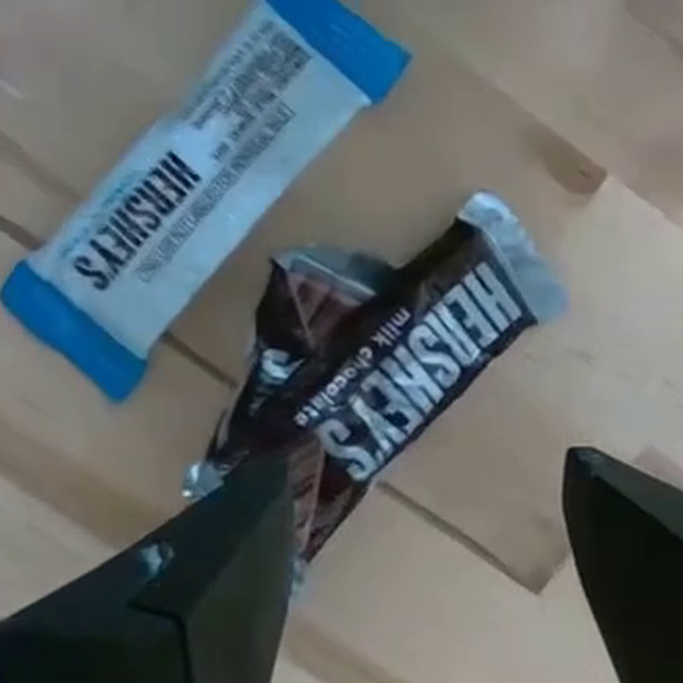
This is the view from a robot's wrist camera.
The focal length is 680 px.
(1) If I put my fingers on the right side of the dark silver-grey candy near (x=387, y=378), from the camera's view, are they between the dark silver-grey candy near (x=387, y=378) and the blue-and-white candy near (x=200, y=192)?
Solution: no
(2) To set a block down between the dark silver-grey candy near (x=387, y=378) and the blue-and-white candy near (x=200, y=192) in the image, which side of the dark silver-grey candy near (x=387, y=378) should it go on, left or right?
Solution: left
